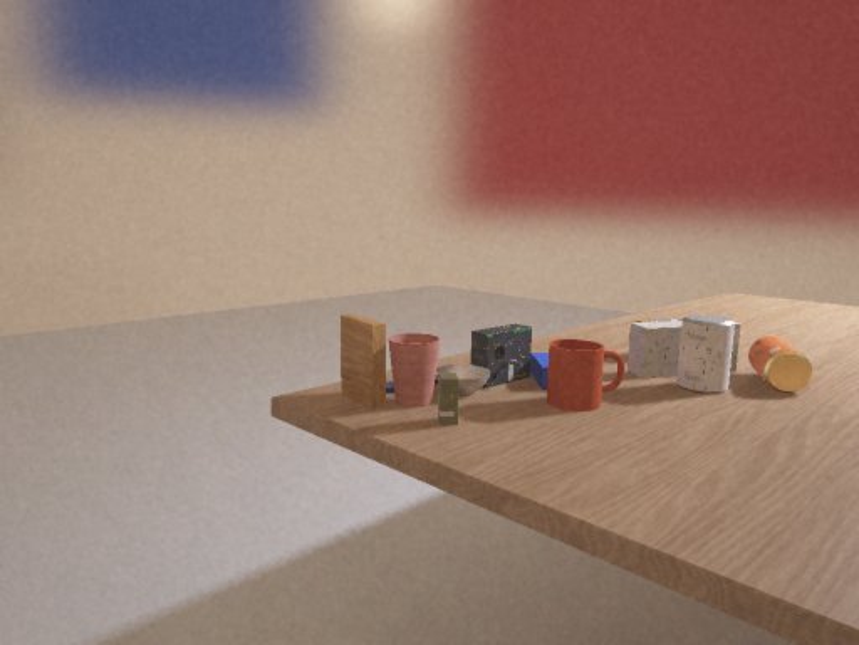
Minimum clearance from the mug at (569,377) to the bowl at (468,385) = 83 millimetres
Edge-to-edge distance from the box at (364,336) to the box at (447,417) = 85 millimetres
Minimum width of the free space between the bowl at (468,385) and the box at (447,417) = 71 millimetres
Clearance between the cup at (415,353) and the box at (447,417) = 42 millimetres
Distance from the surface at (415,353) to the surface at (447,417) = 101 millimetres
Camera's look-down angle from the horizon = 11°
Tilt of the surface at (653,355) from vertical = 0°
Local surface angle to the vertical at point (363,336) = 0°
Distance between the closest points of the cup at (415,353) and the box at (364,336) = 8 millimetres
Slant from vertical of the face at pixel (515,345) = 0°
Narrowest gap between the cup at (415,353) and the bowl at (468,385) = 13 millimetres
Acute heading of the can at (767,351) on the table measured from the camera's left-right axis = 76°
